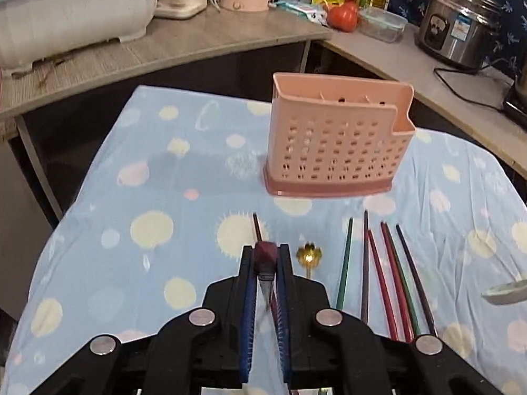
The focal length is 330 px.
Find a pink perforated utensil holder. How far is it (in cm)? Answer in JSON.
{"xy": [339, 136], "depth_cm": 36.7}
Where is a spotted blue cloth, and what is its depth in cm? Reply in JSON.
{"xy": [158, 224], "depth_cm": 36.4}
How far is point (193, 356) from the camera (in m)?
0.067
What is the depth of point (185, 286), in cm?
31.2
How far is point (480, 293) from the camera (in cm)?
32.3
